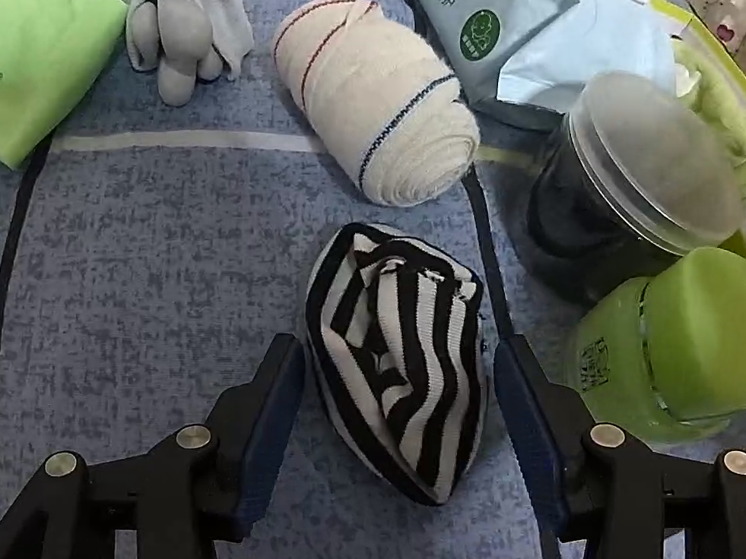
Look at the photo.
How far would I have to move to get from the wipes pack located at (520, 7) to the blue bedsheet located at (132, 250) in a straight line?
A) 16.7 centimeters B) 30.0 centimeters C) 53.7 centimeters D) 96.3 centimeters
A
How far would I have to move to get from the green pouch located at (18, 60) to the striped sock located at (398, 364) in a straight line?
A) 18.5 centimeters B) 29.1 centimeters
A
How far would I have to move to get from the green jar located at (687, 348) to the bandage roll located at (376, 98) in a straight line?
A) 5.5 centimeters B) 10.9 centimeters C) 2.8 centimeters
B
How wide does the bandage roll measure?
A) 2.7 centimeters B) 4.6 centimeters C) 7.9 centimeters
B
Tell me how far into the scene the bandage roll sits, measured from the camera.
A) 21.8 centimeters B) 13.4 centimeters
B
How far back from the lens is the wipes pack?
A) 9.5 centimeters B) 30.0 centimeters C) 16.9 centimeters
C
